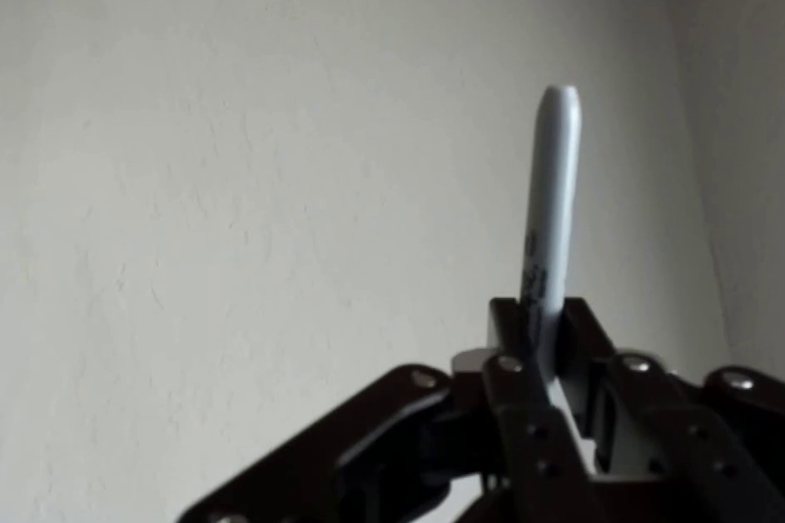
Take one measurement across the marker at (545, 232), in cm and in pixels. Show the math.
Actual size: about 1.1 cm
Edges: (526, 231), (570, 235)
Size in pixels = sqrt((570 - 526)^2 + (235 - 231)^2) = 44 px
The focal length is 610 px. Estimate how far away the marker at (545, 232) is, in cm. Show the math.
Depth = focal length * actual size / size in pixels = 610 * 1.1 / 44 = 15.2 cm
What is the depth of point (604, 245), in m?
0.582
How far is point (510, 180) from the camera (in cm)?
52.4
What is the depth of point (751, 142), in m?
0.614
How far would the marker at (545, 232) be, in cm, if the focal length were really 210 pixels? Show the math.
Depth = focal length * actual size / size in pixels = 210 * 1.1 / 44 = 5.3 cm
